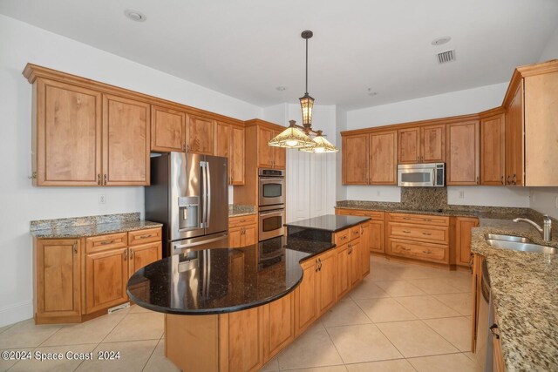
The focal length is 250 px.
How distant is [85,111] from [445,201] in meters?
5.57

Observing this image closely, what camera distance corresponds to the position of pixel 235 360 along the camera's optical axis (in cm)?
150

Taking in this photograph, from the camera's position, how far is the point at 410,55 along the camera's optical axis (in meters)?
3.12

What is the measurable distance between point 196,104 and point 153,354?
134 inches

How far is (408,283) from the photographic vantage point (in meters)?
3.55

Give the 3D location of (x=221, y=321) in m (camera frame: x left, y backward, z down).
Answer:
(0.32, -1.40, 0.75)

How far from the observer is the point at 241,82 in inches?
157

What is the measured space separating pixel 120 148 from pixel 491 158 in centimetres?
517

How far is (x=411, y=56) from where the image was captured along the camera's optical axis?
314 cm

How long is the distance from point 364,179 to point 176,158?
3.63 m

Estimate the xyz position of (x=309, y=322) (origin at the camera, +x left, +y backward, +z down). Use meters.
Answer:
(-0.28, -2.27, 1.23)

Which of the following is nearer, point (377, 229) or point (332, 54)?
point (332, 54)

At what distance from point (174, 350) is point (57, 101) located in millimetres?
2609

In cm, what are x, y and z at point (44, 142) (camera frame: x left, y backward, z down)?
(228, -245, -42)

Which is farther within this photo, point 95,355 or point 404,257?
point 404,257

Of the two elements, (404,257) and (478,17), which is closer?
(478,17)

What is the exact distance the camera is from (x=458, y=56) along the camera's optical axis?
3143 mm

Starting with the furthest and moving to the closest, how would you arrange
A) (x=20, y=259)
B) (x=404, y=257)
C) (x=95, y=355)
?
(x=404, y=257) → (x=20, y=259) → (x=95, y=355)

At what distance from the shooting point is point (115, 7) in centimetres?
229

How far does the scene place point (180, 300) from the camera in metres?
1.19

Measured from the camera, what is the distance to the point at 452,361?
199 cm

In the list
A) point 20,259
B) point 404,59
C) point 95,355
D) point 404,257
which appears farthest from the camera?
point 404,257

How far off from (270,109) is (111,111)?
3097 mm
